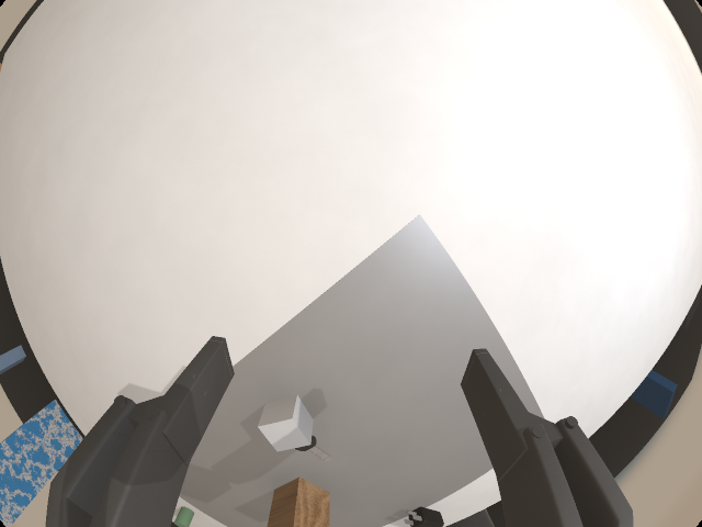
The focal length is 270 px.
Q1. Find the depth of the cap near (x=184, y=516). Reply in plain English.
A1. That's 7.9 in.

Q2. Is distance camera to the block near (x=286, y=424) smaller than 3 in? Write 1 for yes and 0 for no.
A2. 0

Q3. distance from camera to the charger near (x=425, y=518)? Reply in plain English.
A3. 8.0 in or so.

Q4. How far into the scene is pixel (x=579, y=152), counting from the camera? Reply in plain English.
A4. I'd estimate 6.6 in.

